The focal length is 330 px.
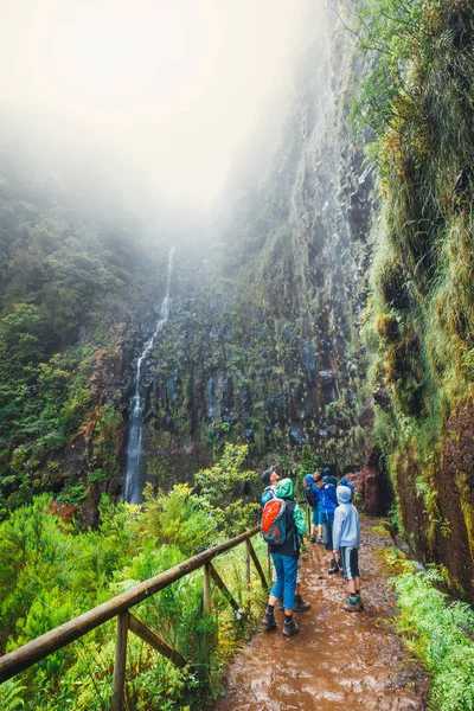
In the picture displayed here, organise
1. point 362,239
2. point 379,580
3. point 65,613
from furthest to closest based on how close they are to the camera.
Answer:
1. point 362,239
2. point 379,580
3. point 65,613

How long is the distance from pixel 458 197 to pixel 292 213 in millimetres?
17531

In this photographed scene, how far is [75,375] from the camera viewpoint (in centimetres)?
2030

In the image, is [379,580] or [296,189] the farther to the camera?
[296,189]

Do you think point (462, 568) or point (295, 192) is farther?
point (295, 192)

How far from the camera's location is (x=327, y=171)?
14227 mm

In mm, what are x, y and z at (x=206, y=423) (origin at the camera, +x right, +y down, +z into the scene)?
(-1665, 3755, 18359)

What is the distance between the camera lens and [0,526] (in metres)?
4.59

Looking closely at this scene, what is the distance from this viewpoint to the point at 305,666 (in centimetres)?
312

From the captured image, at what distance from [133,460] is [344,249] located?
1454cm

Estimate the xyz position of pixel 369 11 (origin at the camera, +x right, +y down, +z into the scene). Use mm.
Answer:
(1560, -4064, 3934)

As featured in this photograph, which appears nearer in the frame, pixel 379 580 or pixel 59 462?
pixel 379 580

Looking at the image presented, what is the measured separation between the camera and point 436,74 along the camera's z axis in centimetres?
378

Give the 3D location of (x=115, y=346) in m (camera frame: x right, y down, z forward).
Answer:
(-7.95, -0.58, 21.80)

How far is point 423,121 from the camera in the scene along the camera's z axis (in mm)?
4141

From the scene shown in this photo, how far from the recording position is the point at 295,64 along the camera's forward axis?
19.5 metres

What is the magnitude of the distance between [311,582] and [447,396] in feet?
12.2

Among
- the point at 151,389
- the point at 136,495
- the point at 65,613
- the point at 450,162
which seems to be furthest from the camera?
the point at 151,389

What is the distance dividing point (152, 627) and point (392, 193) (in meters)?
5.86

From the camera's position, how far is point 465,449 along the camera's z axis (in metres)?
3.71

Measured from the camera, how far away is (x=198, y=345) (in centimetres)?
2147

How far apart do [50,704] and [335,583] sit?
4519 millimetres

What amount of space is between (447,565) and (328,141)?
15393mm
